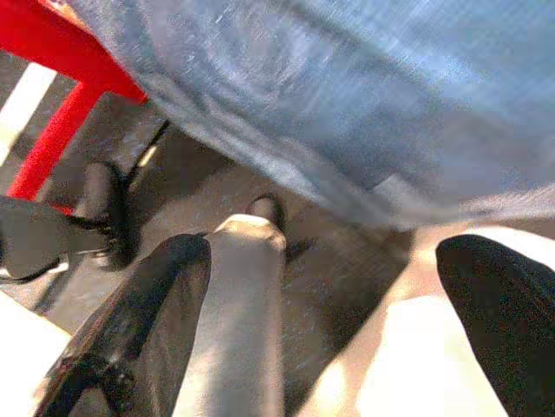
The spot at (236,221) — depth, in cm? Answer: 28.0
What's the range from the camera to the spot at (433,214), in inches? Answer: 9.0
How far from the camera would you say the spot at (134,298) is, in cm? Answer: 6.4
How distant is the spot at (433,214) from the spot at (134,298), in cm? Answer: 20.8
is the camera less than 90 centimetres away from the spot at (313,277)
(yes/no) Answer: Yes.
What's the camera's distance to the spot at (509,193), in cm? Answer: 15.5
